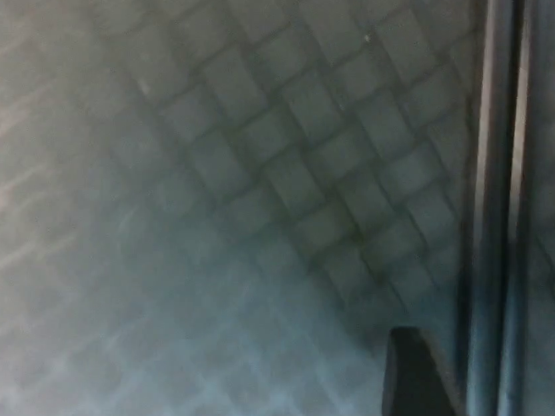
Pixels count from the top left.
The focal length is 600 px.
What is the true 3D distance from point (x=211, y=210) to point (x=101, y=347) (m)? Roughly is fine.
Approximately 0.03 meters
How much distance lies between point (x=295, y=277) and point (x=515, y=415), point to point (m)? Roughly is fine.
Approximately 0.06 meters
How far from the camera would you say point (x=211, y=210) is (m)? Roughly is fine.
Approximately 0.11 meters
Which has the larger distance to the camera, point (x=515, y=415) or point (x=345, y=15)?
Point (x=515, y=415)
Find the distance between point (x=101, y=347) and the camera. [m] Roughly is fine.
Approximately 0.12 meters
